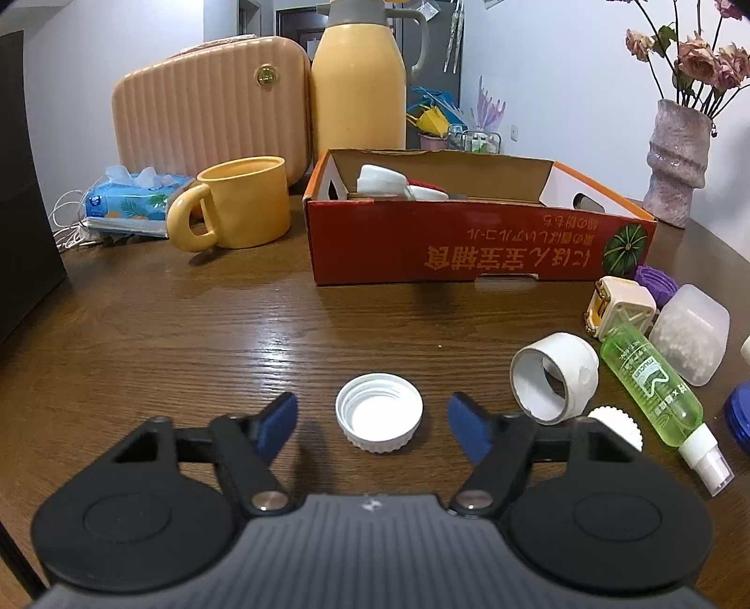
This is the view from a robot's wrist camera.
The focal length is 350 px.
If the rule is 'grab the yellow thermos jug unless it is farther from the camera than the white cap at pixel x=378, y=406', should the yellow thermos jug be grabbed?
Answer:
no
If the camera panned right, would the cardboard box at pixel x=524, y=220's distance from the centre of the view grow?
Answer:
no
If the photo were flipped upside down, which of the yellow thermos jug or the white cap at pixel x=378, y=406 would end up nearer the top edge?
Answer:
the white cap
